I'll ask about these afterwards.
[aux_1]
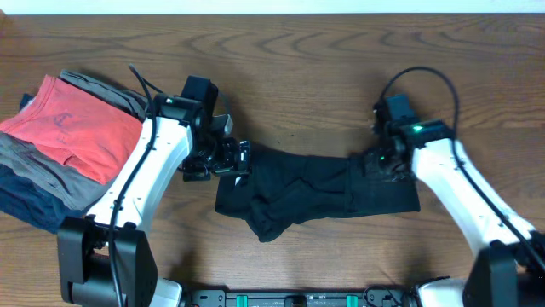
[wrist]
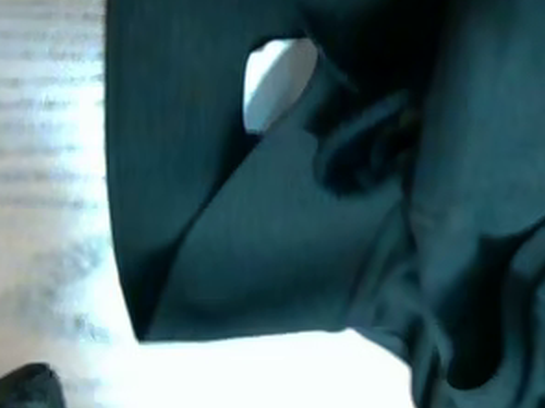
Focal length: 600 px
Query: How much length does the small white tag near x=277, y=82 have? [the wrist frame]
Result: 3.0 cm end to end.
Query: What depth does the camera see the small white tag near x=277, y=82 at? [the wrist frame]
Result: Roughly 18.2 cm from the viewpoint.
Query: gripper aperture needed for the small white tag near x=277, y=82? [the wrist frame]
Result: Around 1.8 cm, I'd say.
